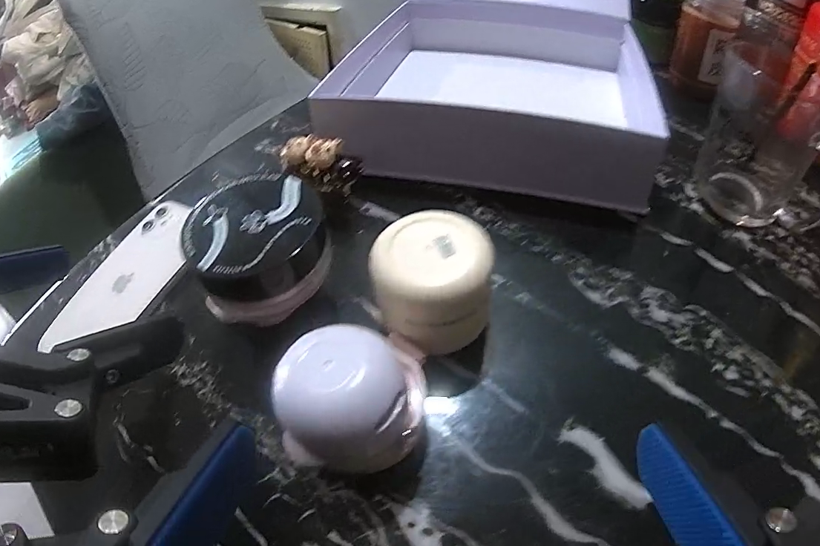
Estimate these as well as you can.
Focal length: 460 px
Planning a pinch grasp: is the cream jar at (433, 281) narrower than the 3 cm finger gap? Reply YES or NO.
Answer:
NO.
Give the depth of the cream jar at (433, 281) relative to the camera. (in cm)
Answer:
18.3 cm.
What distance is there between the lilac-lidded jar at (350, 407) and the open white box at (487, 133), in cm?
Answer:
18.3 cm.
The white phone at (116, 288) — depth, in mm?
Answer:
237 mm.
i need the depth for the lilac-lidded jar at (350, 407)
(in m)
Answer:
0.143 m.
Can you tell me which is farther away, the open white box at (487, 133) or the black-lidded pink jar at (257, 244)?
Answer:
The open white box.
